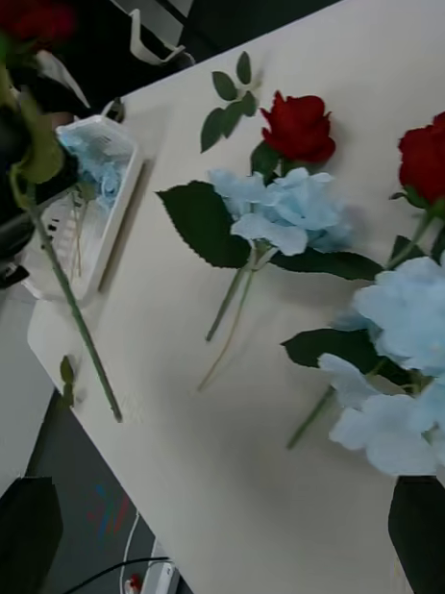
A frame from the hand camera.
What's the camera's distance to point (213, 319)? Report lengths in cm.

50.4

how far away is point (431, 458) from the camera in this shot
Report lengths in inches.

8.4

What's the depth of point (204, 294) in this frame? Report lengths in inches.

20.9

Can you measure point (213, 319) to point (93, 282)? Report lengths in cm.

35.7

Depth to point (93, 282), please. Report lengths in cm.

75.5

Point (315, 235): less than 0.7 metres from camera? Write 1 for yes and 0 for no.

1

